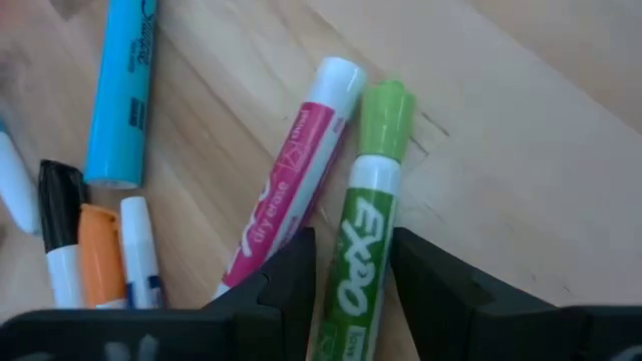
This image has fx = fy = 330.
Could you tell me the side and height adjustment to line the gripper up with the pink Expo marker located at (286, 199) (cm)?
About 2.2 cm to the left and 1.5 cm up.
Could you tell me the side and height adjustment to line the gripper up with the light blue marker located at (118, 124) (cm)?
About 8.6 cm to the left and 3.4 cm up.
Could you tell me the side and height adjustment to line the gripper up with the green marker located at (346, 340) (cm)?
About 0.3 cm to the left and 1.9 cm down.
Depth reading at the pink Expo marker located at (286, 199) (cm)?
10.2 cm from the camera.
how far forward must the claw go to be level with the light blue marker located at (118, 124)
Answer in cm.
Roughly 2.4 cm ahead of the tips.
